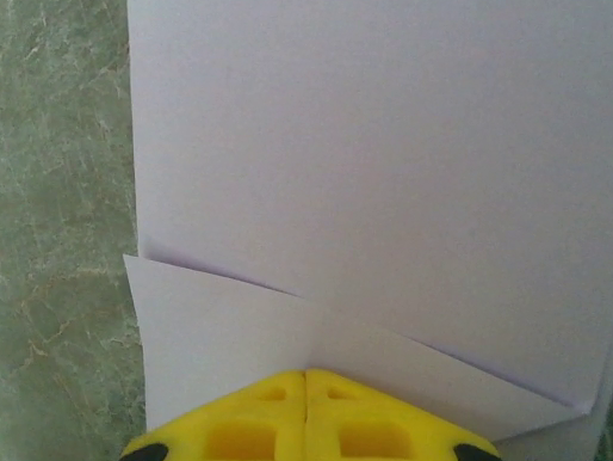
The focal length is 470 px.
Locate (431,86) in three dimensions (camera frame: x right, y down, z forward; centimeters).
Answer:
(1.9, -2.2, 6.9)

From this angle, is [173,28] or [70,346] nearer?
[173,28]

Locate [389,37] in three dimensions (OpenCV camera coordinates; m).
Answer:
(0.013, -0.030, 0.071)

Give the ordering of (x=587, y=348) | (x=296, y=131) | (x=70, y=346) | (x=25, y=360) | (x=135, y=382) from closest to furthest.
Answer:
(x=587, y=348)
(x=296, y=131)
(x=135, y=382)
(x=70, y=346)
(x=25, y=360)

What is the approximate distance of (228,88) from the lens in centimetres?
9.3

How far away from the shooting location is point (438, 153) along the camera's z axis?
0.070 metres

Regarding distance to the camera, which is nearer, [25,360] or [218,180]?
[218,180]

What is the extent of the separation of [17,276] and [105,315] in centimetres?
5.8

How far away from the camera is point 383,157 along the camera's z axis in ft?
0.248

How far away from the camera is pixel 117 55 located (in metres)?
0.112

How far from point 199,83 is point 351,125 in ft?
0.125

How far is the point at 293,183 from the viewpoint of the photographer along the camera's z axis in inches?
3.43

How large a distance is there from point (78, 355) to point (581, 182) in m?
0.152

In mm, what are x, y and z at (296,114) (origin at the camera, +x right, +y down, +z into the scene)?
(-2, -21, 84)

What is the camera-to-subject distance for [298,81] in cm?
8.3

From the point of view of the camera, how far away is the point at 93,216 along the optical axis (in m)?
0.132

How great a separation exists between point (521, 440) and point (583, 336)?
20 mm

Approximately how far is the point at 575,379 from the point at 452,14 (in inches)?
2.14

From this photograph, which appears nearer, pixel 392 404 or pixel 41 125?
pixel 392 404

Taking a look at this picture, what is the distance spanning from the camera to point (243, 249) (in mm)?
98

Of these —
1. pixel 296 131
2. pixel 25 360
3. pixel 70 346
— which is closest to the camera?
pixel 296 131

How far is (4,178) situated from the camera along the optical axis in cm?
16.2
